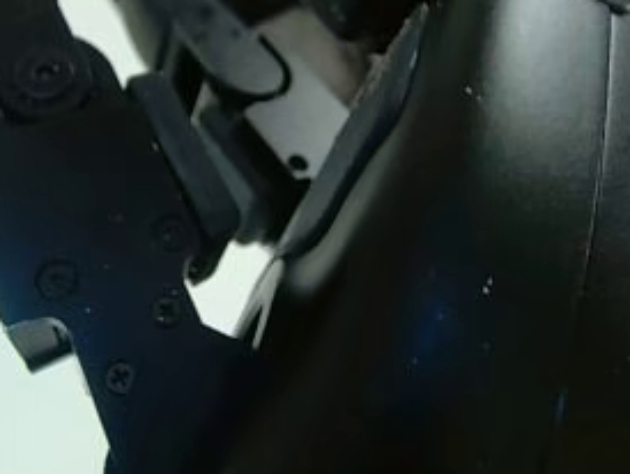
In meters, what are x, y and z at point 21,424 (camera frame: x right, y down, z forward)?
(-0.140, 0.089, 0.337)

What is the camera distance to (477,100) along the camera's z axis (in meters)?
0.062

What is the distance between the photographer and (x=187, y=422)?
0.227 feet

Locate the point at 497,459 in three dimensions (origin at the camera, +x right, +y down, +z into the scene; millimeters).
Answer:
(13, 15, 53)

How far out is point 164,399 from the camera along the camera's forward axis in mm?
69

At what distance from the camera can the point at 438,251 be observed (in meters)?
0.057

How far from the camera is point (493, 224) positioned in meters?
0.058

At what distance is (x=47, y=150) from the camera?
74 mm

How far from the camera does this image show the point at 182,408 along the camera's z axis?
0.070 m

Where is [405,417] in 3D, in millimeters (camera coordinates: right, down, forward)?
(6, 13, 54)

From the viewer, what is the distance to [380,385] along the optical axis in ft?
0.179

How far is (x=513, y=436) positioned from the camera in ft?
0.176
